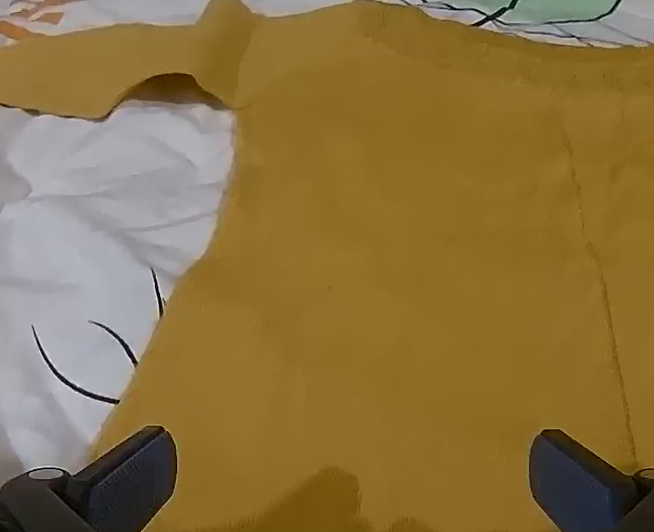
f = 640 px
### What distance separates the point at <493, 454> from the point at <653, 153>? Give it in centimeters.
Roughly 24.2 cm.

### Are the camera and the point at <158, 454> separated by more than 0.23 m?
No.

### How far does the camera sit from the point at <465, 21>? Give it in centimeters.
Roughly 48.0 cm.

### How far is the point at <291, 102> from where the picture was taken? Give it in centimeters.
Roughly 38.7 cm.

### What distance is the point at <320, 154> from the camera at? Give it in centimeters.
Roughly 35.1 cm.

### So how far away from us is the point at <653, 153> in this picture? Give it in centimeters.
Roughly 36.0 cm.

